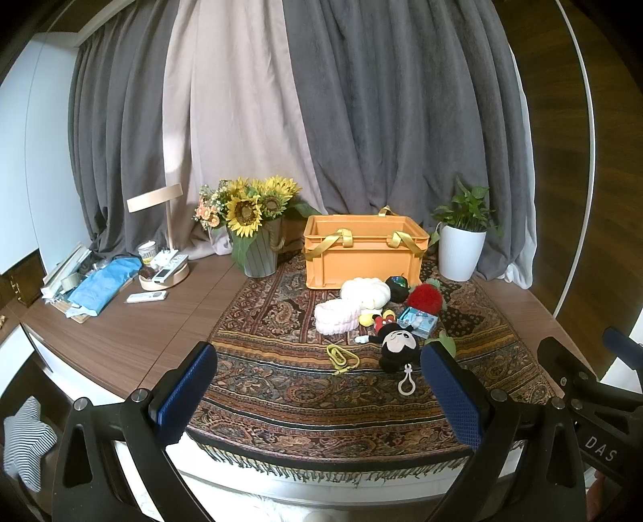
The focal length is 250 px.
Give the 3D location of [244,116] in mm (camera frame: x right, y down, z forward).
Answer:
(-225, -464, 610)

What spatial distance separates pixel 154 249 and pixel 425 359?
0.89 m

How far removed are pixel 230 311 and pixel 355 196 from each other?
478mm

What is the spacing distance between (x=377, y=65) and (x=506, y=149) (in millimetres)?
439

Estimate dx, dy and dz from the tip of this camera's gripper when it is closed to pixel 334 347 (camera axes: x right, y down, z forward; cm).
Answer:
(2.8, 10.1, 29.4)

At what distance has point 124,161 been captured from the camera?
602 mm

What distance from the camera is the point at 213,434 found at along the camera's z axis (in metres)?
0.27

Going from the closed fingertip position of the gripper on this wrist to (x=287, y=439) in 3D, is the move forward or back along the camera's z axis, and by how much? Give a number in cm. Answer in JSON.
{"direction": "forward", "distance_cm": 14.4}

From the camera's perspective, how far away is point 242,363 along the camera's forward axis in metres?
0.40

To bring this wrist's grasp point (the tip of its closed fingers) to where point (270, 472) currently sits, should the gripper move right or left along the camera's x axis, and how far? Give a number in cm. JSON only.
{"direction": "left", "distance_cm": 6.4}

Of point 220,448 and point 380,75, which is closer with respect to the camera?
point 220,448

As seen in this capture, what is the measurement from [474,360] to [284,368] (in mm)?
348

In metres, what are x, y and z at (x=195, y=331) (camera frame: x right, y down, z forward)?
(-0.268, 0.130, 0.474)

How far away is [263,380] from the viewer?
367 millimetres

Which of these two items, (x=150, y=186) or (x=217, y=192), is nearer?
(x=217, y=192)

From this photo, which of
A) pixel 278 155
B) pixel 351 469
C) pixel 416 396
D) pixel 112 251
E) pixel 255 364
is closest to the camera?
pixel 351 469

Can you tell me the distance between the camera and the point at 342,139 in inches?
24.07

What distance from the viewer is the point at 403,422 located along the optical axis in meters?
0.29

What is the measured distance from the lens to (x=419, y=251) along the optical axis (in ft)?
1.77

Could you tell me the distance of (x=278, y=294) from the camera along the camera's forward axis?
60.4 centimetres

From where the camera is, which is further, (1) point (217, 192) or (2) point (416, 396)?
(1) point (217, 192)

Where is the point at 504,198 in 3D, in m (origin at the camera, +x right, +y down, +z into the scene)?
(0.508, -0.200, 0.515)

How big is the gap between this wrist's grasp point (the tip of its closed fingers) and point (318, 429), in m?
0.24

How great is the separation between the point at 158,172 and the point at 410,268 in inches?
34.19

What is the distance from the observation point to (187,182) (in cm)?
73.7

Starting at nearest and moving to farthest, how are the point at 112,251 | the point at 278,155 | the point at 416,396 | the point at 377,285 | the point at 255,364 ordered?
the point at 416,396
the point at 255,364
the point at 377,285
the point at 278,155
the point at 112,251

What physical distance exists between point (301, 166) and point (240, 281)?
0.39m
